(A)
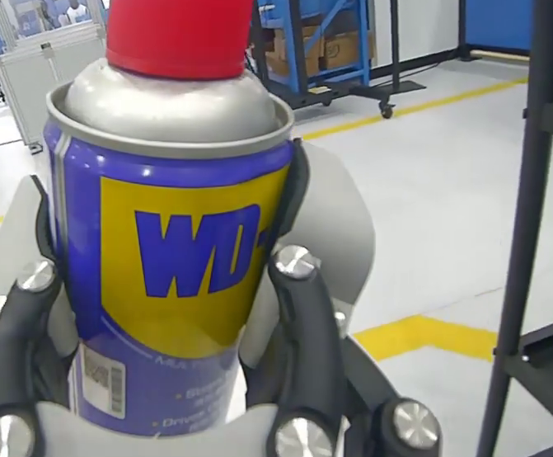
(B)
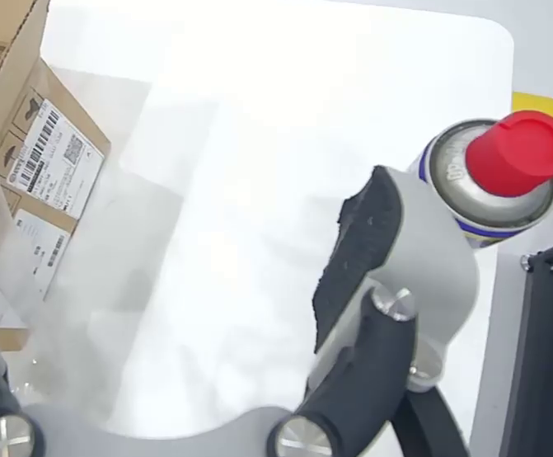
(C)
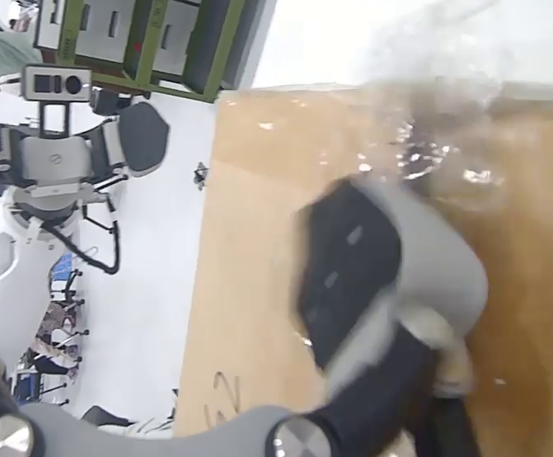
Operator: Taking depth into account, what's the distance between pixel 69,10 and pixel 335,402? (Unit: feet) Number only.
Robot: 5.3
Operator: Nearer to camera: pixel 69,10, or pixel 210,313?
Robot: pixel 210,313
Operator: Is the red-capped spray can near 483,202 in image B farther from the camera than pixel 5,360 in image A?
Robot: yes
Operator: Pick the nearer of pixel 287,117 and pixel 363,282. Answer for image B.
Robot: pixel 363,282
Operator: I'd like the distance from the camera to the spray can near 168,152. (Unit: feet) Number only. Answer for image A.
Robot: 0.2
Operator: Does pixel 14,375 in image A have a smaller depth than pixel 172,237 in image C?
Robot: yes
